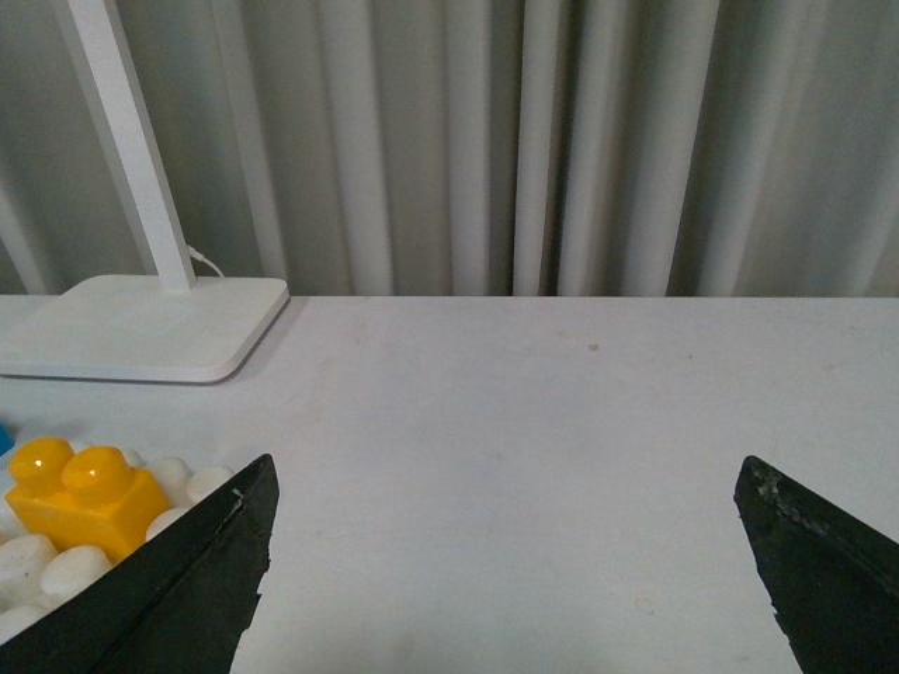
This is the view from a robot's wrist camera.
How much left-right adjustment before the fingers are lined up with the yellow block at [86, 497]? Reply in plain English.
With respect to the gripper tips, the lateral displacement of the yellow block at [86, 497] is 174 millimeters left.

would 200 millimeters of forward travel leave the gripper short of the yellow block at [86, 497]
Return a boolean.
false

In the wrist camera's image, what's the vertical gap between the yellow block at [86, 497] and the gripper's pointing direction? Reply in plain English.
From the hand camera's perspective, the yellow block at [86, 497] is offset from the gripper centerline by 117 millimeters down.

